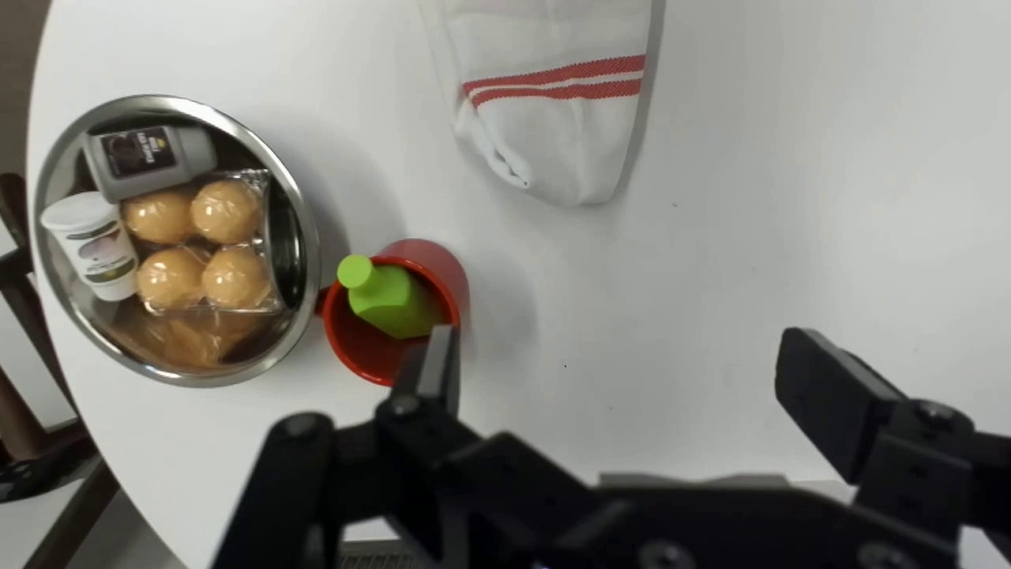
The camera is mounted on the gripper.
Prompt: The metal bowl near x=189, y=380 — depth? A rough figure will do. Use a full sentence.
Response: The metal bowl near x=189, y=380 appears at a camera distance of 16 inches.

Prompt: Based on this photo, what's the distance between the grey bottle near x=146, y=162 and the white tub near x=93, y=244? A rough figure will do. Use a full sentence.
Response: The distance separating the grey bottle near x=146, y=162 and the white tub near x=93, y=244 is roughly 3 inches.

